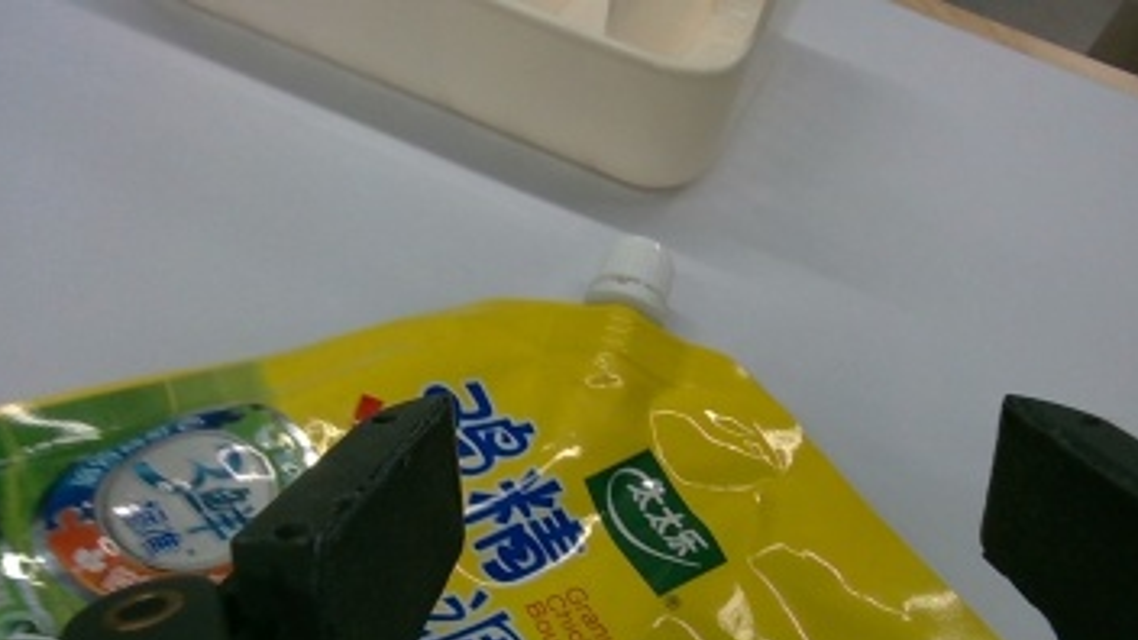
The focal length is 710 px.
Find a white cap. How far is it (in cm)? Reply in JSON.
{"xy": [635, 279], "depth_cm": 17.6}
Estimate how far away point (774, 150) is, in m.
0.25
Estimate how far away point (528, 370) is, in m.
0.17
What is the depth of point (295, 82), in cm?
22.4
